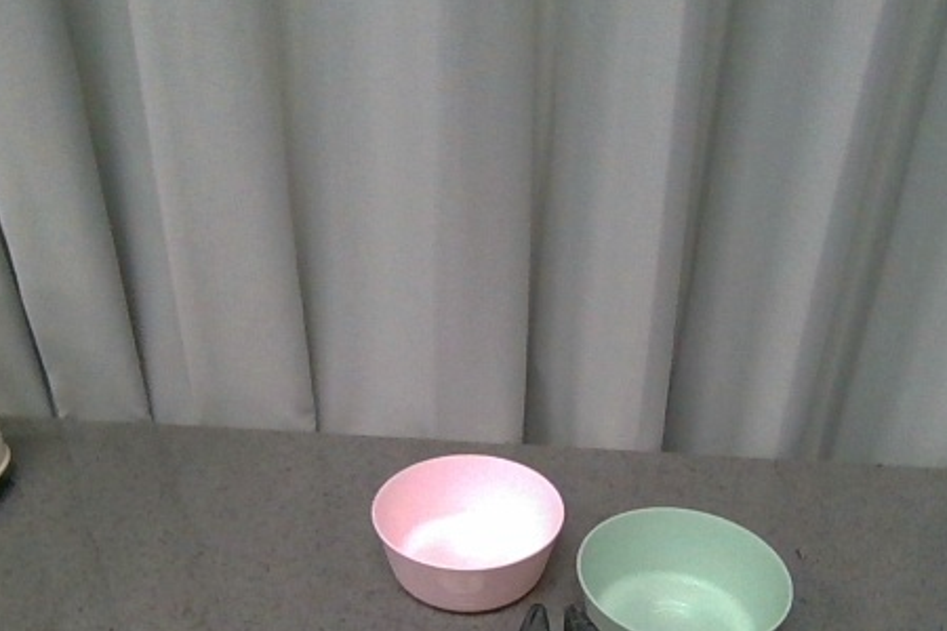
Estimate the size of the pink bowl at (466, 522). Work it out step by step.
Actual size: about 11.3 cm
Opposite edges: (377, 533), (558, 533)
Size in pixels = 558 - 377 = 181 px
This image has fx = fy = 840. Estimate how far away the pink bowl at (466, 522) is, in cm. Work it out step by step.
Distance from the camera = focal length * actual size / size in pixels = 840 * 11.3 / 181 = 52.4 cm
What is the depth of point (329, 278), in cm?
63.9
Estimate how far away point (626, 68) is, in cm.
53.5
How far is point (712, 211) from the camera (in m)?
0.60
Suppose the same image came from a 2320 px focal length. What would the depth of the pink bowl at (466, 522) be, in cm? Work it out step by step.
Distance from the camera = focal length * actual size / size in pixels = 2320 * 11.3 / 181 = 144.8 cm
